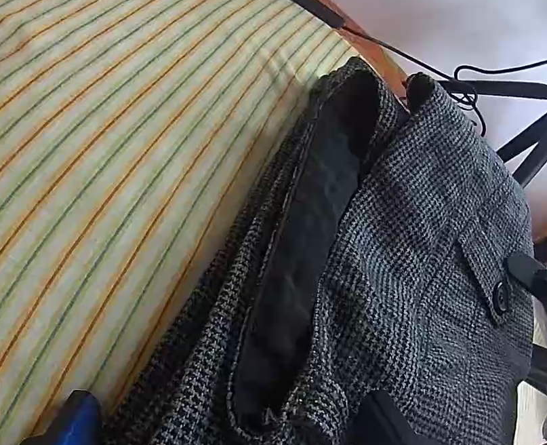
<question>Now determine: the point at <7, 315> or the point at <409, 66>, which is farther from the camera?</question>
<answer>point at <409, 66></answer>
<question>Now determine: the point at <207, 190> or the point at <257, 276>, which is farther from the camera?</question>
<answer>point at <207, 190></answer>
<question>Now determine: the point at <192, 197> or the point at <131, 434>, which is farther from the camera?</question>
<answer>point at <192, 197></answer>
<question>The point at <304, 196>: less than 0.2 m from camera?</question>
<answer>Yep.</answer>
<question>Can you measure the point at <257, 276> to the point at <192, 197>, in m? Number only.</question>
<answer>0.047</answer>
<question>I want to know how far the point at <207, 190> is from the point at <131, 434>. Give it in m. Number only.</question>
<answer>0.095</answer>
